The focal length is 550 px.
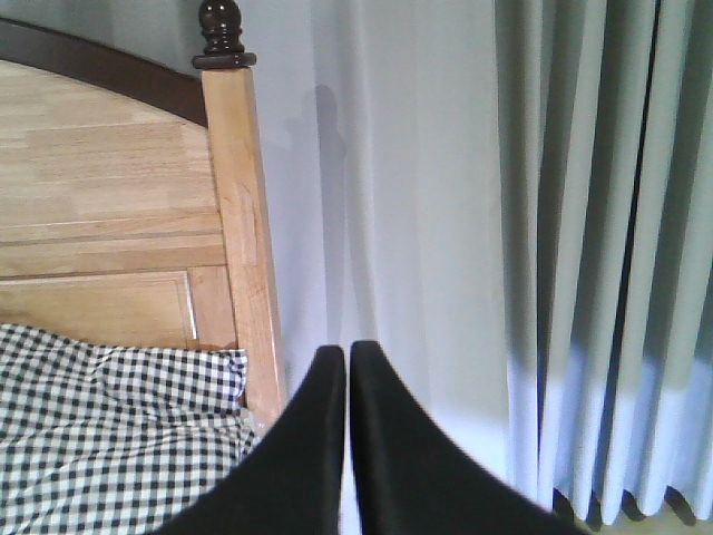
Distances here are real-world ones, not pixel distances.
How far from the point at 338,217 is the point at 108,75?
42.1 centimetres

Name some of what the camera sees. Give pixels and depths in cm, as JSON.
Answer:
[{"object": "wooden headboard", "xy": [101, 223], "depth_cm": 85.7}]

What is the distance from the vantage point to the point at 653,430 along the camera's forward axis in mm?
1185

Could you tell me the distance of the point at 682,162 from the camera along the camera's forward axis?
1.040m

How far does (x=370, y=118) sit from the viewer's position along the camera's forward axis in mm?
896

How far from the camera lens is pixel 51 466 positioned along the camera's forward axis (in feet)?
2.322

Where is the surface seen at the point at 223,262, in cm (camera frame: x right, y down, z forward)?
(-19.1, 2.8, 86.6)

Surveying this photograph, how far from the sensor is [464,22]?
0.876 metres

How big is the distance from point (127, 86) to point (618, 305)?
0.963m

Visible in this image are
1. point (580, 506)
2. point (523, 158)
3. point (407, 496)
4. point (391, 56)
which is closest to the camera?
point (407, 496)

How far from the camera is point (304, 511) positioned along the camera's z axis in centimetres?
6.2

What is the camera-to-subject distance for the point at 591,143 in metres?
0.991

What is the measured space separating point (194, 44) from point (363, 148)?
0.321 m

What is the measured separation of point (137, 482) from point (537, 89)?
849 mm

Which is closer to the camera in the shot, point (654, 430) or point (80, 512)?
point (80, 512)

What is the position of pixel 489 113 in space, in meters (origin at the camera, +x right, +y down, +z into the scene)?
(0.235, -0.214, 0.903)

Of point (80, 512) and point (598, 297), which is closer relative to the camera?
point (80, 512)

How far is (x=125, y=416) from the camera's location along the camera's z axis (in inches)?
32.04
